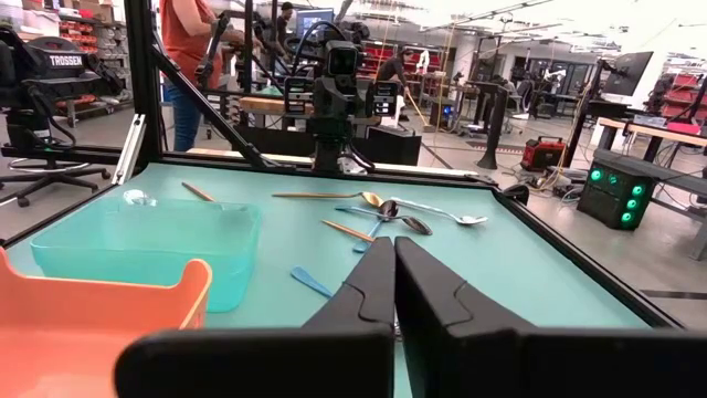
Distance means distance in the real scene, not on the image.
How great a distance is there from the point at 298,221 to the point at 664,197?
14.209ft

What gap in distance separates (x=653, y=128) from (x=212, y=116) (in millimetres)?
3715

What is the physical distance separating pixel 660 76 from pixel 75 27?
6.651 metres

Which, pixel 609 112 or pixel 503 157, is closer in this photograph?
pixel 609 112

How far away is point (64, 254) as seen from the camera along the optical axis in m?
0.301

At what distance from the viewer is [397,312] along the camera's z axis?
0.302 ft

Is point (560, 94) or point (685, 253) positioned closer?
point (685, 253)

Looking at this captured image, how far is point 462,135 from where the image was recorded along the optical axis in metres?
5.071

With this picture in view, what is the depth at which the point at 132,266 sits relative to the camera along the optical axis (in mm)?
308

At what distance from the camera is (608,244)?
9.167 ft

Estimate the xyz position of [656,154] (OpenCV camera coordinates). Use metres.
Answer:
(2.952, -0.437, 3.449)

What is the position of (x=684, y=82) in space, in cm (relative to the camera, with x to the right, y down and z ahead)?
(305.1, -107.0, 327.7)

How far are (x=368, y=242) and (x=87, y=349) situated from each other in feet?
1.084

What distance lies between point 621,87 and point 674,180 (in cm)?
114.2

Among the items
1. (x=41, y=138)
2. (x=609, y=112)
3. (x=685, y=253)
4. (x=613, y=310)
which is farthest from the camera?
(x=609, y=112)

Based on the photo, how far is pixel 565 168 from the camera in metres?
3.890

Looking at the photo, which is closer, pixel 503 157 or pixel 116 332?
pixel 116 332

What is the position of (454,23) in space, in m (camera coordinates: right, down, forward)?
(1.271, -2.148, 4.394)

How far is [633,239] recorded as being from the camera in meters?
2.928

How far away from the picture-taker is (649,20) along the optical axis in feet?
12.276

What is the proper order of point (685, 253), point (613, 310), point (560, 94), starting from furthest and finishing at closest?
point (560, 94)
point (685, 253)
point (613, 310)

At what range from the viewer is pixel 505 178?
3.812 m

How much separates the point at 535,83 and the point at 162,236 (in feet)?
17.418
